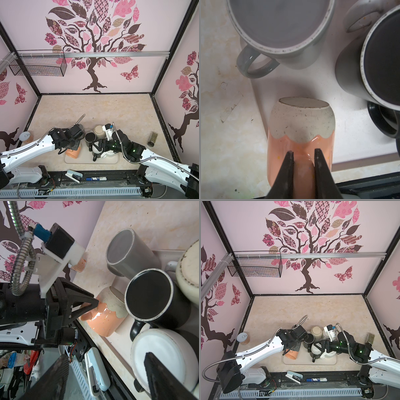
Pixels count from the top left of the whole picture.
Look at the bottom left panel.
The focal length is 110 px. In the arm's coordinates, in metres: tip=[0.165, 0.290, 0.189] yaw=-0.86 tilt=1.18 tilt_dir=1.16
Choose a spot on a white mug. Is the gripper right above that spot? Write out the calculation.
White mug: at (163, 356)
Going straight down, the gripper lands at: (175, 360)
Error right in the image ≈ 0.020 m (measured in the arm's xy plane; from this camera angle, the point appears left of the landing spot)
Error up in the image ≈ 0.002 m
Image right, in the arm's axes = (cos(yaw), sin(yaw)) = (cos(-0.86), sin(-0.86)) = (0.652, -0.758)
Image up, in the arm's axes = (-sin(yaw), cos(yaw)) = (0.758, 0.652)
Move = error right × image right + error up × image up = 0.020 × (0.652, -0.758) + 0.002 × (0.758, 0.652) = (0.015, -0.014) m
Goal = tip + move = (0.165, 0.290) + (0.015, -0.014) = (0.180, 0.276) m
Length of the move = √(0.015² + (-0.014)²) = 0.021 m
Lined up (within 0.02 m)? 0.021 ≥ 0.02, so no
